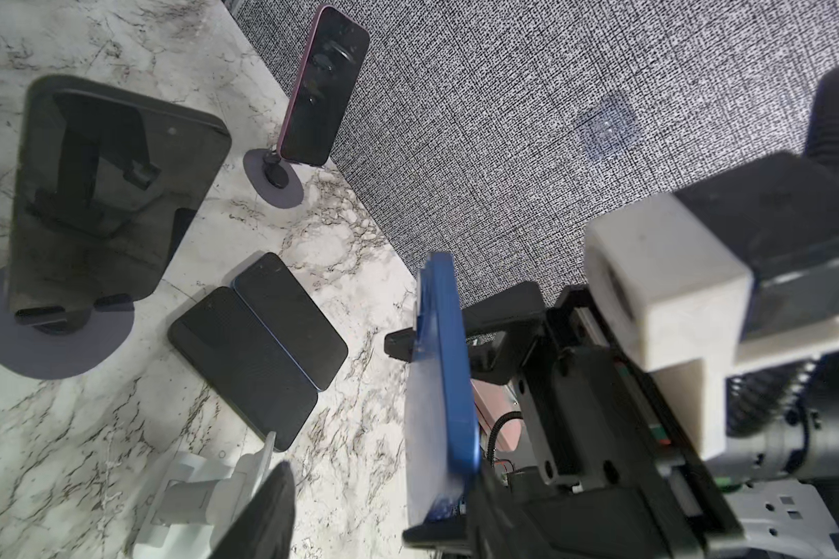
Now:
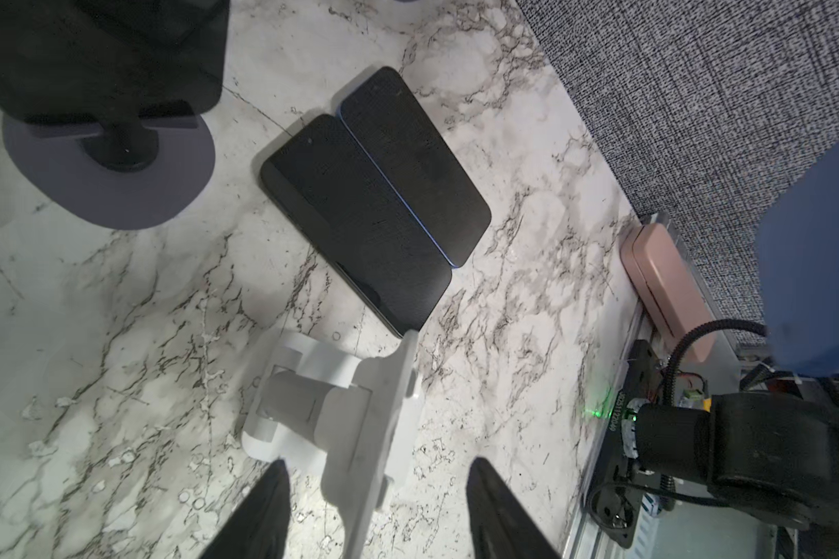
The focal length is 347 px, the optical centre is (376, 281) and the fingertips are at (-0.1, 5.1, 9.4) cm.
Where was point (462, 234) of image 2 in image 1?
[326, 365]
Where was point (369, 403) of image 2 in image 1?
[245, 480]
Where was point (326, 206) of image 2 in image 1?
[219, 351]
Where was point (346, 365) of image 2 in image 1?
[229, 471]
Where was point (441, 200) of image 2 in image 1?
[310, 341]
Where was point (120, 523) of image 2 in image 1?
out of view
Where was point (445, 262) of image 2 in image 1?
[312, 387]
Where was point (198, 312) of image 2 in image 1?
[104, 443]
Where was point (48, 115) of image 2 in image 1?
[34, 310]
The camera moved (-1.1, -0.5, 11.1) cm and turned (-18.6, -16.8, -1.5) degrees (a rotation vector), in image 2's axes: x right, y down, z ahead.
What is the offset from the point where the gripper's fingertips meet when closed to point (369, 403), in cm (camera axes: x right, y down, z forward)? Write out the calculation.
Same point in image 1: (245, 480)
Lens distortion: small, but non-square pixels can throw off triangulation
Estimated depth ~ 11.0 cm
Right of the camera ~ -0.2 cm
Down from the camera ~ 3.6 cm
Offset = (right, down, depth) - fingertips = (-0.2, 3.6, 11.0) - (-0.1, 5.1, 9.4) = (-0.1, -1.5, 1.6) cm
Would the fingertips close on that exact spot? no
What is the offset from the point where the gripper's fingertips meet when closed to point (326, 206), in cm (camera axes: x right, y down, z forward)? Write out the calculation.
Same point in image 1: (219, 351)
Lens distortion: small, but non-square pixels can throw off triangulation
Estimated depth ~ 22.1 cm
Right of the camera ~ -3.3 cm
Down from the camera ~ -4.5 cm
Offset = (right, down, depth) - fingertips = (-3.3, -4.5, 22.1) - (-0.1, 5.1, 9.4) = (-3.2, -9.6, 12.7) cm
Would the fingertips close on that exact spot? no
